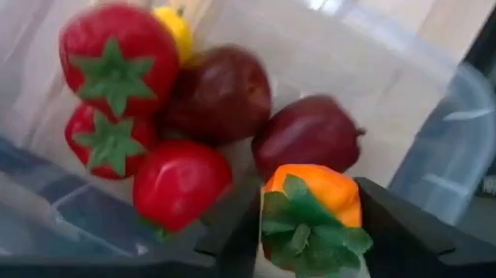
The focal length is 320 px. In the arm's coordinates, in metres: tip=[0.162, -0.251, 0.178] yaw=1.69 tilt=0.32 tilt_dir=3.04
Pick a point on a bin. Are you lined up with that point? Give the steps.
Bin: at (438, 137)
Going straight down, the gripper lands at: (310, 193)
Offset right in the picture: about 0.163 m
Offset up in the picture: about 0.013 m
Picture right, in the arm's axes = (cos(yaw), sin(yaw)) = (cos(1.69), sin(1.69)) = (-0.119, 0.993)
Picture up, in the arm's axes = (-sin(yaw), cos(yaw)) = (-0.993, -0.119)
Move = offset right * picture right + offset up * picture up = 0.163 * (-0.119, 0.993) + 0.013 * (-0.993, -0.119) = (-0.032, 0.160) m
New position = tip + move = (0.162, -0.251) + (-0.032, 0.160) = (0.130, -0.091) m
Length of the move = sqrt((-0.032)^2 + 0.160^2) = 0.163 m
Lined up (within 0.02 m)? 0.163 >= 0.02, so no
